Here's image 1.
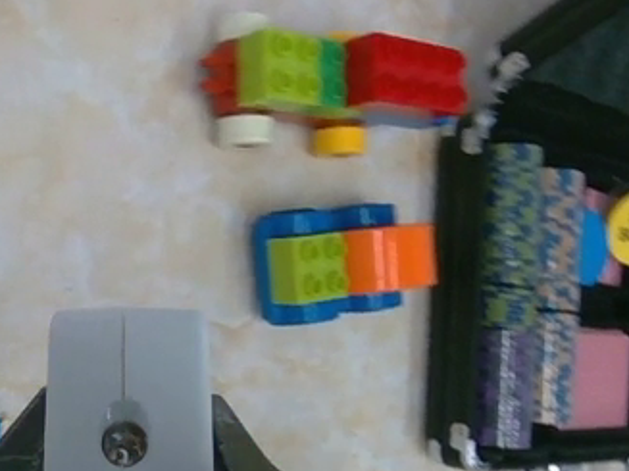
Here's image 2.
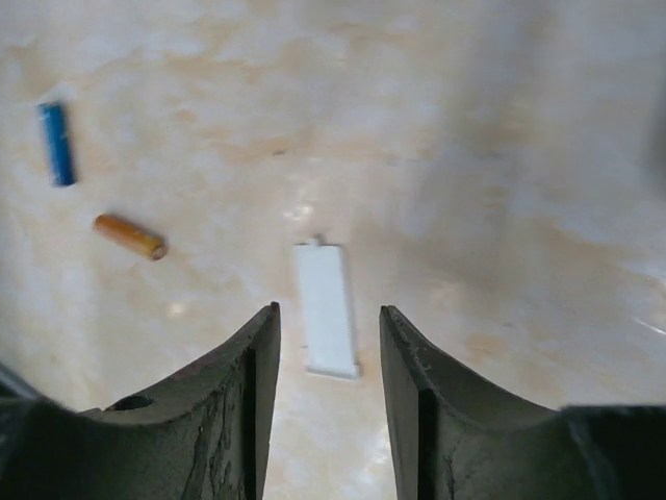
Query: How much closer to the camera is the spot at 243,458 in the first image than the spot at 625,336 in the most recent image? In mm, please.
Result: 38 millimetres
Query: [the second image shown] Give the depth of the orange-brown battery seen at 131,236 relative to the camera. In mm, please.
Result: 232 millimetres
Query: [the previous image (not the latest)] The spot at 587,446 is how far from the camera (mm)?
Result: 566 millimetres
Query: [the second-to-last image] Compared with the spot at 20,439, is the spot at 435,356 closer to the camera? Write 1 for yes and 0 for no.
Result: 0
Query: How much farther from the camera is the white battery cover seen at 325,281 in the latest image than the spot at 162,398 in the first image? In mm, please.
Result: 100 millimetres
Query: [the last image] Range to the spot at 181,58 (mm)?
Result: 193 millimetres
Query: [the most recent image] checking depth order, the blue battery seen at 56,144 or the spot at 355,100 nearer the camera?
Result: the spot at 355,100
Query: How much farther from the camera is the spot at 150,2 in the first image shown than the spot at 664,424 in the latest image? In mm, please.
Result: 362 millimetres
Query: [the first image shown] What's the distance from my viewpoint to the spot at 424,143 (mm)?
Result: 528 millimetres
